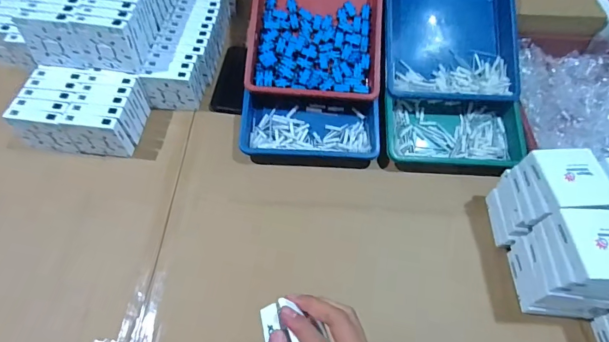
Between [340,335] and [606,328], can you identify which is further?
[606,328]

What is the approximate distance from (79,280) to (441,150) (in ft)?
2.013

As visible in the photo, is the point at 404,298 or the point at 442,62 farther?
the point at 442,62

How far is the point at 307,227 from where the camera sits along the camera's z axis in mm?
638

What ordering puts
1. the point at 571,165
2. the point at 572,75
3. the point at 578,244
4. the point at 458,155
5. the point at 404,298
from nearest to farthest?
the point at 578,244 < the point at 571,165 < the point at 404,298 < the point at 458,155 < the point at 572,75

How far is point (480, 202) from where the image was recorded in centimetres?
62.1

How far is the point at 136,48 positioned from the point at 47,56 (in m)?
0.147

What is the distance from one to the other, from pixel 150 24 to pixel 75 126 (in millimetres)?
218

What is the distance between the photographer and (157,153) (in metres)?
0.642

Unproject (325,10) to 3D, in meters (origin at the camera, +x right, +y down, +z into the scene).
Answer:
(0.040, -0.305, 0.676)

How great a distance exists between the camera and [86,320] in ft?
1.703

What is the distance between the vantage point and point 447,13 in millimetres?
685

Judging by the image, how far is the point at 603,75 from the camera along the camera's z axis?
2.323 feet

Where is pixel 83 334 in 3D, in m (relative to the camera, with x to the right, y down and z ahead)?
(-0.292, 0.215, 0.505)

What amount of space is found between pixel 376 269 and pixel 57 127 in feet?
1.809

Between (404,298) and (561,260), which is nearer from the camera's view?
(561,260)

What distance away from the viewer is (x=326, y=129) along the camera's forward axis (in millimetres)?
657

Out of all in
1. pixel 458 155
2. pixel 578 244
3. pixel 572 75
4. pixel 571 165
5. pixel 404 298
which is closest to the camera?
pixel 578 244

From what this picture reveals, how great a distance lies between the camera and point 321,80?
2.136 feet

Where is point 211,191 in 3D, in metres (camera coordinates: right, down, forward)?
(-0.155, 0.033, 0.620)

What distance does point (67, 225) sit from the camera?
0.598 metres

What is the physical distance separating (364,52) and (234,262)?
432 millimetres

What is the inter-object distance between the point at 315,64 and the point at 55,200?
492 millimetres
